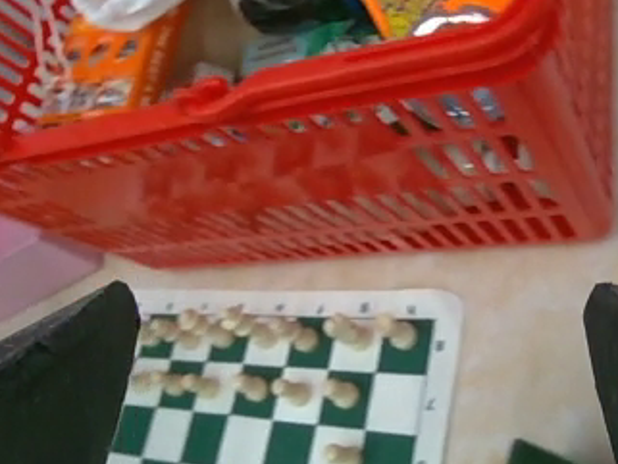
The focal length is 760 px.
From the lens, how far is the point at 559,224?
418 millimetres

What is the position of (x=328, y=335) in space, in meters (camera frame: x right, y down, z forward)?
(0.014, 0.071, 0.525)

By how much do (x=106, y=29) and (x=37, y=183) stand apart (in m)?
0.124

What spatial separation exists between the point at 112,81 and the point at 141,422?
10.05 inches

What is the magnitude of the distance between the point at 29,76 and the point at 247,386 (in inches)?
10.92

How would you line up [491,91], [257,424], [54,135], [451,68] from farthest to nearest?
[257,424], [54,135], [491,91], [451,68]

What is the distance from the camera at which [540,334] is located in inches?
17.35

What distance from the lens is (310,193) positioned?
419 millimetres

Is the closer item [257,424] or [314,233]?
[314,233]

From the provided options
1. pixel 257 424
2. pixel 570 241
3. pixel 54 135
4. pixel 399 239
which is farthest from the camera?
pixel 257 424

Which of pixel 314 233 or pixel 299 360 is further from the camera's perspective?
pixel 299 360

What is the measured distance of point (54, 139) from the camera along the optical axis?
37.8cm

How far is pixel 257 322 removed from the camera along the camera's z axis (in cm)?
54.8

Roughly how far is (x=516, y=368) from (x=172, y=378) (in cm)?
27.1

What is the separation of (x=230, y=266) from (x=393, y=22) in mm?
244

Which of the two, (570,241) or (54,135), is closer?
(54,135)

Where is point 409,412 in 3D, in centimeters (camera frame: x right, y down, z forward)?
(6.2, 11.1, 46.7)

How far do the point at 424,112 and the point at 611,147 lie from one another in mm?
193

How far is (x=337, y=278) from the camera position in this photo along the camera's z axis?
1.779 ft

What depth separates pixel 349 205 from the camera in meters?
0.430

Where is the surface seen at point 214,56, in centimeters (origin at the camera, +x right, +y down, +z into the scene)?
(-7.0, -13.1, 56.7)

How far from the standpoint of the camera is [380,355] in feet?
1.625

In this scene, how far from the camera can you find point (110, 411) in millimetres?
138
